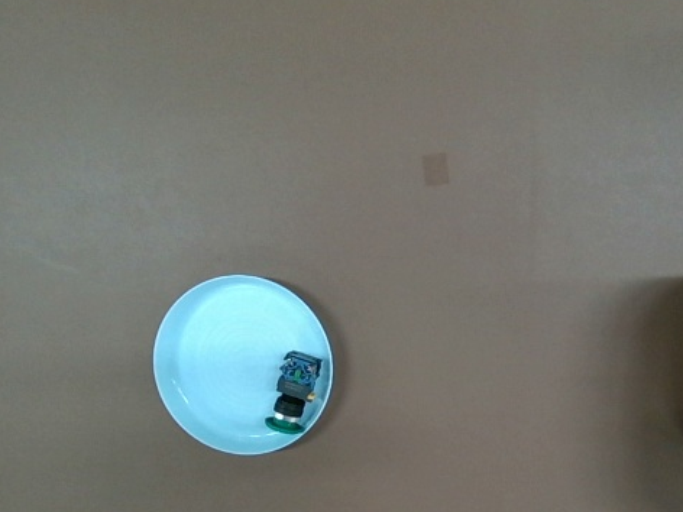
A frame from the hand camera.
Which vertical line of a 3x3 composition grid lies closer to the plate located at (211, 357): left or right?
=> Left.
To slip past the plate located at (211, 357) without contact, should the gripper travel along the left or right part of the frame?
=> Right.
